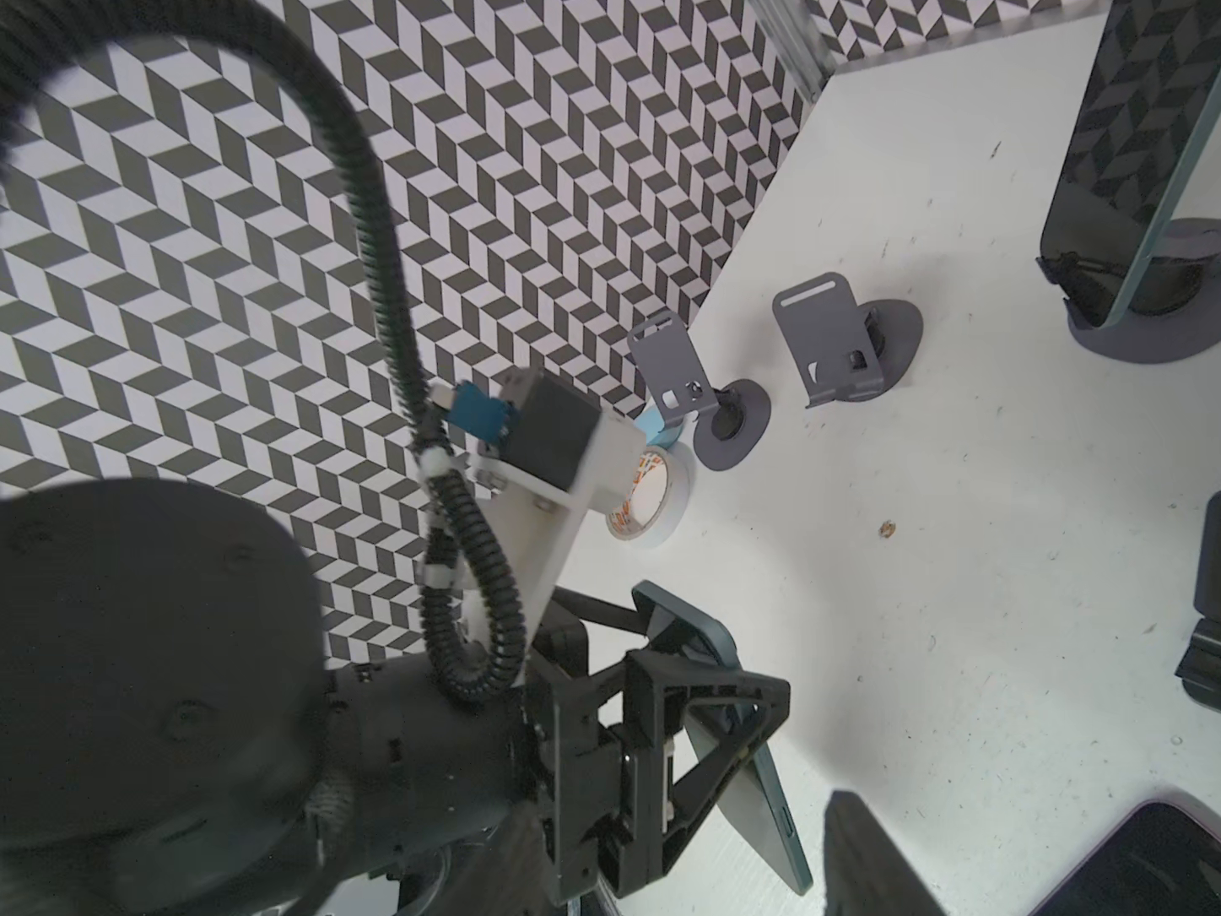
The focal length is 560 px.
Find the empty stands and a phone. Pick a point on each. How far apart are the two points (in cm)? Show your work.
Empty stands: at (834, 344), depth ~ 39.6 cm
Phone: at (775, 809), depth ~ 23.8 cm
Offset across the image ~ 24.0 cm
Depth offset = 39.6 - 23.8 = 15.8 cm
Total distance = sqrt(offset across the image**2 + depth offset**2) = sqrt(24.0**2 + 15.8**2) = 28.7 cm
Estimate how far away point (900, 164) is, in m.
0.483
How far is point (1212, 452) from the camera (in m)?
0.276
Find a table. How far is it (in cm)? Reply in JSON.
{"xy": [936, 612], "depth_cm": 33.9}
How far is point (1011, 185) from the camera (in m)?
0.403
